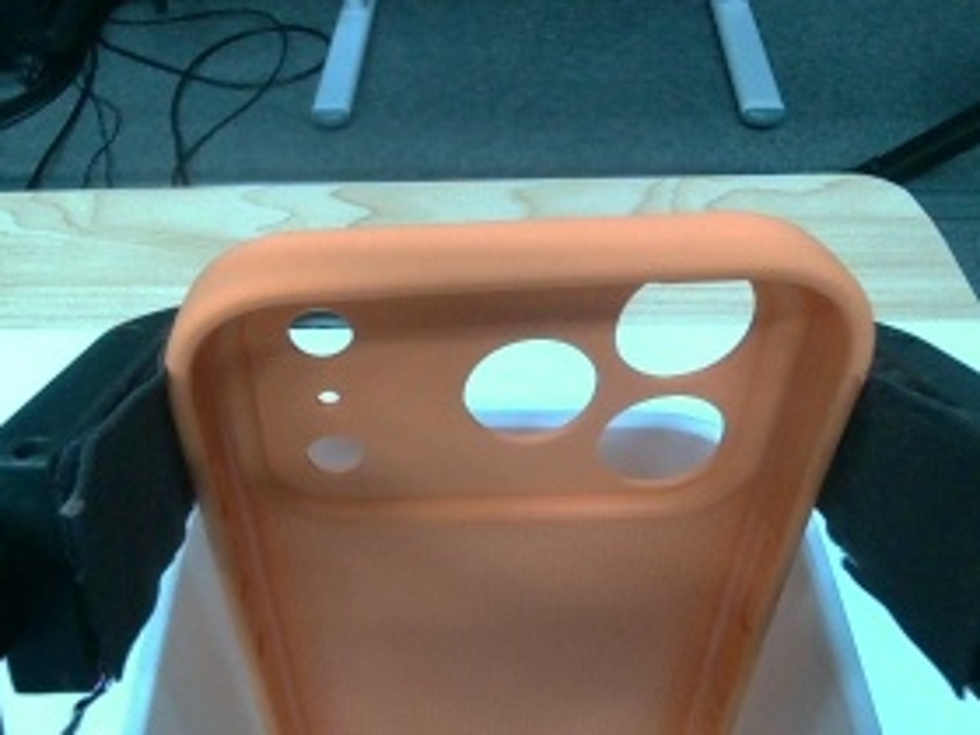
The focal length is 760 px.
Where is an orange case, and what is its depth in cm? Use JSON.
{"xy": [481, 586], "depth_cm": 10.5}
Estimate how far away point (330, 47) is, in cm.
145.0
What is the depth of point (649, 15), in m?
1.505
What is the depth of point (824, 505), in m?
0.089
